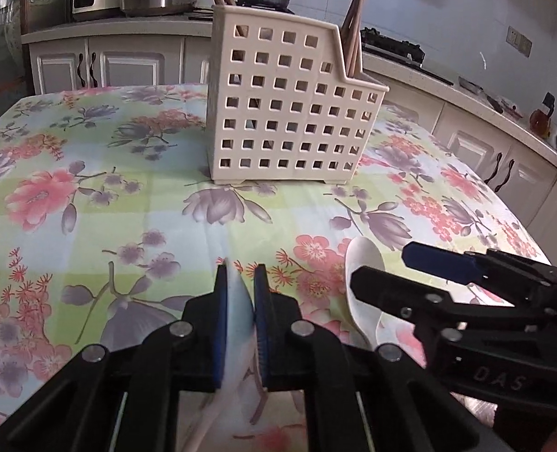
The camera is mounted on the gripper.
Tell me how far into the scene the desk seen at (68, 224) sits, measured from the camera. A rough figure will do.

Roughly 175 mm from the viewpoint.

Tell me how far into the scene pixel (441, 167) sits, measured from the camera. A rough figure will do.

Roughly 398 mm from the viewpoint.

Tell me how far into the scene pixel (259, 315) sits, measured from the camera. A rough figure will do.

Roughly 91 mm from the viewpoint.

Tell me how far into the scene pixel (321, 86) sits, measured from the camera. A rough figure will do.

Roughly 203 mm from the viewpoint.

Tell me how far into the scene pixel (308, 185) sits, measured from the camera. A rough figure will do.

Roughly 274 mm from the viewpoint.

Tell me how far into the scene pixel (370, 65) sits, measured from the camera. A rough figure will do.

Roughly 603 mm from the viewpoint.

Along the viewing direction, how far away is pixel (480, 225)? A rough figure will do.

301 mm from the camera.

